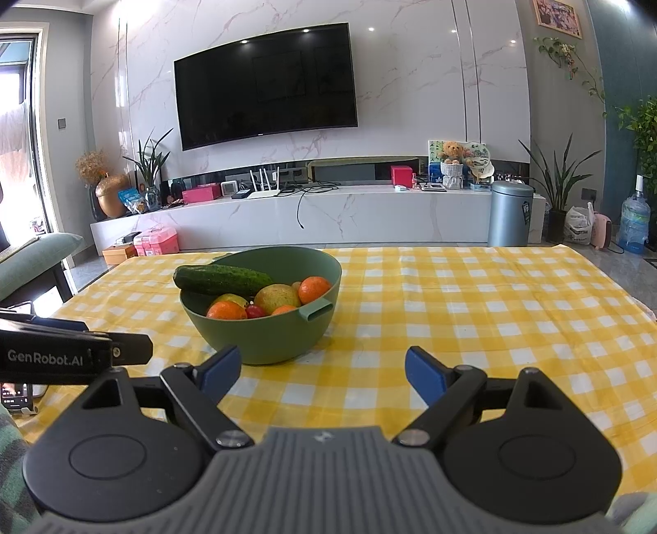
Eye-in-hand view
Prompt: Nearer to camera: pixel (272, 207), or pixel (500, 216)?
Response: pixel (500, 216)

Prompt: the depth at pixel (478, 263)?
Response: about 53 cm

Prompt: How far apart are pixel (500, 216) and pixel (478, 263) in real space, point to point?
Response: about 115 cm

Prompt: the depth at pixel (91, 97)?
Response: about 181 cm

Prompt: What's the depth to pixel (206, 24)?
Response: about 150 cm

